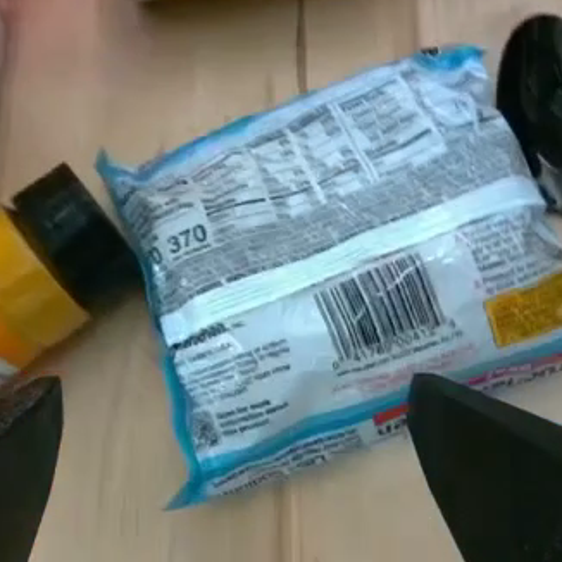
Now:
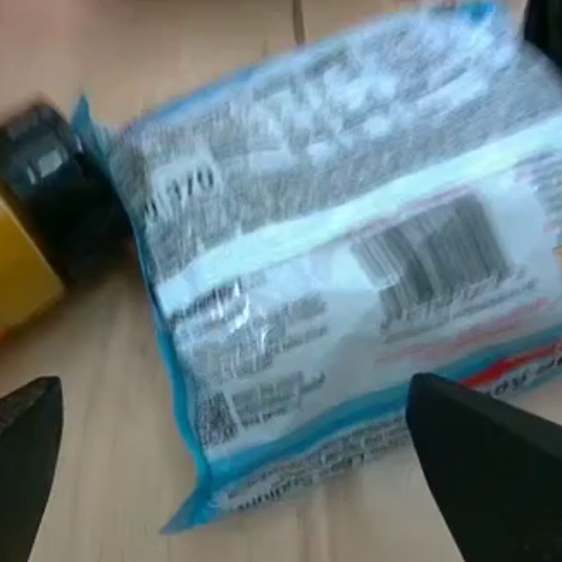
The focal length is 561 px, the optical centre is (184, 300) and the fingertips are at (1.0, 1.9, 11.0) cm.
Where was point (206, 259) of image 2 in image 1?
[198, 301]
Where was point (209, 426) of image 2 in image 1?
[199, 433]
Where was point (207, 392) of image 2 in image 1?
[197, 407]
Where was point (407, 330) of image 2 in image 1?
[355, 366]
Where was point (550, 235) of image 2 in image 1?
[480, 290]
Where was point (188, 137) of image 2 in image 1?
[188, 187]
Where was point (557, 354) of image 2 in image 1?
[489, 381]
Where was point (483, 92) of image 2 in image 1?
[442, 152]
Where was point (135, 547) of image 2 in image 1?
[145, 519]
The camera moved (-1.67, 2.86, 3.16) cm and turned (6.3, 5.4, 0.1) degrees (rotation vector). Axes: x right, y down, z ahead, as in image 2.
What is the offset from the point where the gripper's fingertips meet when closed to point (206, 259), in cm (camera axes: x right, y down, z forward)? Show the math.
Match in image 1: (198, 301)
Lens distortion: small
Corrected for the turn = (198, 301) rotated by (-6.3, -5.4, -0.1) degrees = (145, 363)
Parallax in y = 363 − 259 = 104 px
Pixels from centre = 363 − 300 = 63 px
Depth = (focal length × move down − pixels from centre × move ahead) / parallax = (561 × 2.86 − 63 × 3.16) / 104 = (1604.46 − 199.08) / 104 = 1405.38 / 104 = 13.5 cm
Right of the camera = (x − centre x) × depth / focal length = (206 − 184) × 13.5 / 561 = 0.5 cm
Down from the camera = (y − centre y) × depth / focal length = (259 − 300) × 13.5 / 561 = -1.0 cm
Offset = (right, down, depth) − fingertips = (0.5, -1.0, 13.5) − (1.0, 1.9, 11.0) = (-0.5, -2.9, 2.5) cm
If I closed now, would that point be between the fingertips? no
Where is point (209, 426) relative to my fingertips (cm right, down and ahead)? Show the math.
Match in image 1: (199, 433)
Lens distortion: small
Corrected for the turn = (199, 433) rotated by (-6.3, -5.4, -0.1) degrees = (146, 501)
Parallax in y = 501 − 426 = 75 px
Pixels from centre = 501 − 300 = 201 px
Depth = (focal length × move down − pixels from centre × move ahead) / parallax = (561 × 2.86 − 201 × 3.16) / 75 = (1604.46 − 635.16) / 75 = 969.3 / 75 = 12.9 cm
Right of the camera = (x − centre x) × depth / focal length = (209 − 184) × 12.9 / 561 = 0.6 cm
Down from the camera = (y − centre y) × depth / focal length = (426 − 300) × 12.9 / 561 = 2.9 cm
Offset = (right, down, depth) − fingertips = (0.6, 2.9, 12.9) − (1.0, 1.9, 11.0) = (-0.4, 1.0, 1.9) cm
If I closed now, would that point be between the fingertips? maybe
